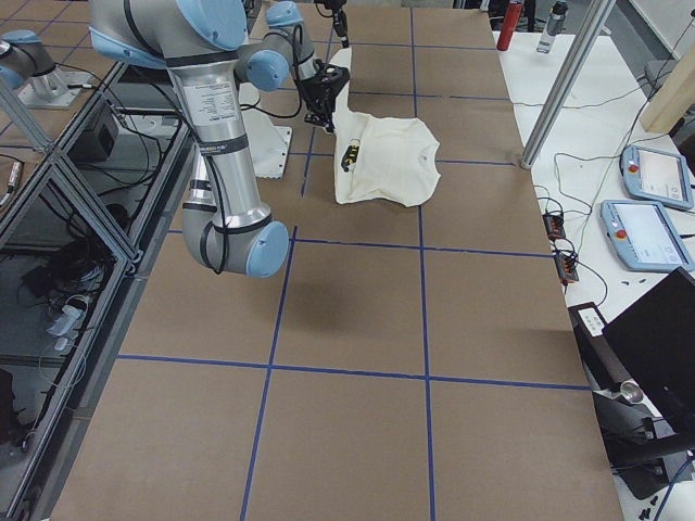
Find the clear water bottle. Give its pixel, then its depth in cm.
(554, 23), 197.0 cm
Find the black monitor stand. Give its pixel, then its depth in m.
(640, 365), 0.925 m
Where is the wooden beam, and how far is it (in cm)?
(674, 97), 158.2 cm
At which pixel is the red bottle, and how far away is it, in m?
(510, 20), 1.973 m
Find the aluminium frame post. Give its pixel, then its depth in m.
(566, 89), 1.164 m
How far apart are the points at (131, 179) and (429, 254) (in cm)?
202.1
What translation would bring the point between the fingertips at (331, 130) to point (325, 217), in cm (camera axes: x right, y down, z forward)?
-2.9, 22.2, 20.0
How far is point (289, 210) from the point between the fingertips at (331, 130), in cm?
32.7
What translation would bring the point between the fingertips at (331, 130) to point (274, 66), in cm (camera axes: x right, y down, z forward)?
-10.2, -2.9, -31.5
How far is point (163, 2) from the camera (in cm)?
57.0
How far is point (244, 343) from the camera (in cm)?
105.9
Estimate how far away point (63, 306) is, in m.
1.865
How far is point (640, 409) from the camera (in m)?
1.047
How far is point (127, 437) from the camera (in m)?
0.926
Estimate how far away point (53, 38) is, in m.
2.004
